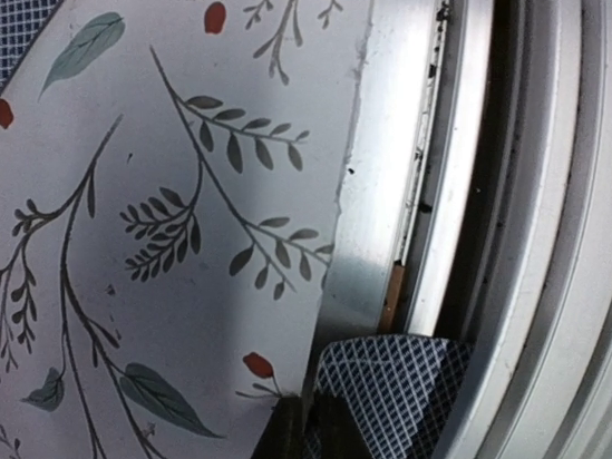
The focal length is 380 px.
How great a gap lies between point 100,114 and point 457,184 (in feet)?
0.322

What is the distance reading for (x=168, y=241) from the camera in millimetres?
89

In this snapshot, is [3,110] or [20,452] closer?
[3,110]

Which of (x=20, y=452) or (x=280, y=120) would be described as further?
(x=20, y=452)

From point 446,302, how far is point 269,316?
5.4 centimetres

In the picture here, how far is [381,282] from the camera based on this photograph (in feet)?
0.344

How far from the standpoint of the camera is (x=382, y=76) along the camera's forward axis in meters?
0.092

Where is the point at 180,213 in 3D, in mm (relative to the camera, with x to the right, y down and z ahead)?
(-30, -4, 88)

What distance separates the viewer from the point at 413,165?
100 mm

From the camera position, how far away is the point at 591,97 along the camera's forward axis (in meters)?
0.080

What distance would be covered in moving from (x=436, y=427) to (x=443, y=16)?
0.128m

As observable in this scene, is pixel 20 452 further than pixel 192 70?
Yes

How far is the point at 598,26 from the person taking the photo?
7.6 cm

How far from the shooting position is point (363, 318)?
0.105 m

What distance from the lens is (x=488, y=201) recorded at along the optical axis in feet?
0.336

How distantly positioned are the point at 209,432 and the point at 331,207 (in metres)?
0.074

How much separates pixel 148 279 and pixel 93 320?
0.078ft

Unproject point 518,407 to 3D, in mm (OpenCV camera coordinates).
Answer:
(65, 55, 95)

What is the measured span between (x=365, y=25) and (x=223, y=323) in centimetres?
8.0

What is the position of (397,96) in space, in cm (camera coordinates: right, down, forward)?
(2.4, -3.5, 9.4)

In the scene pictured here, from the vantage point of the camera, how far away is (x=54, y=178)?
8.7cm
